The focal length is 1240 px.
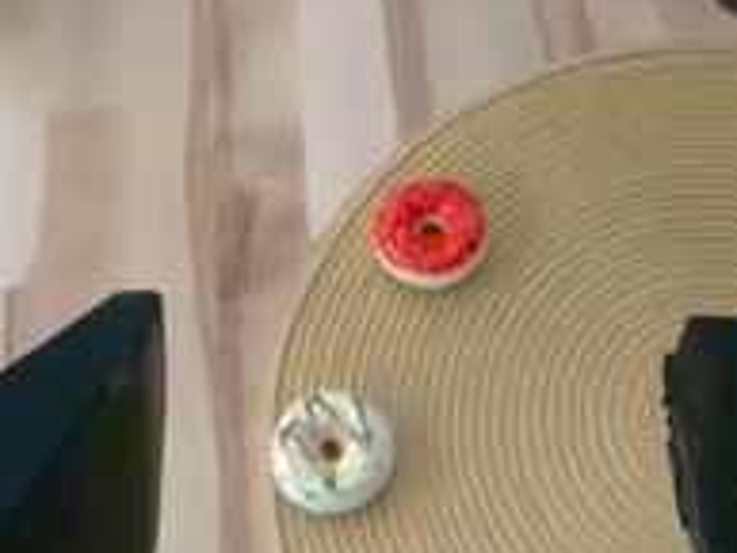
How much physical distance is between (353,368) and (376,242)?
2.24 inches

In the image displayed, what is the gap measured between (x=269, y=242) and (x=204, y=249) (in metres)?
0.031

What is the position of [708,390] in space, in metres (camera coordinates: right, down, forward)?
(0.026, 0.009, 0.100)

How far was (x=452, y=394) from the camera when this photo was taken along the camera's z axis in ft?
1.704

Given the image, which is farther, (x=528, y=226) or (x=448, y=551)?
(x=528, y=226)

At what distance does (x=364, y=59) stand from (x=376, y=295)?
0.132m

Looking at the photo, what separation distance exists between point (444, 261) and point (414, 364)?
45 mm

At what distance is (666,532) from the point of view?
0.481 metres

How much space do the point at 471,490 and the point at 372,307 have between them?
0.296 ft

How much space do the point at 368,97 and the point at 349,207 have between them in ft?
0.211

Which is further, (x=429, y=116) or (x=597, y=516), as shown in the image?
(x=429, y=116)

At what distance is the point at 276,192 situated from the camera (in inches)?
22.83

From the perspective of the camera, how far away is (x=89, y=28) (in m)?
0.645

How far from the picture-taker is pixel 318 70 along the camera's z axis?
61.0cm

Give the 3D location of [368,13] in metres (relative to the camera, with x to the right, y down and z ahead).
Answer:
(-0.001, -0.134, 0.620)

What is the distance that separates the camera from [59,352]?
0.091m

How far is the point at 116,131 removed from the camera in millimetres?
611

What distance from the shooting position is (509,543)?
489mm

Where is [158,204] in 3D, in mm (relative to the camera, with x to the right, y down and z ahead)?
(-101, -35, 588)

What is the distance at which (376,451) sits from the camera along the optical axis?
19.66 inches
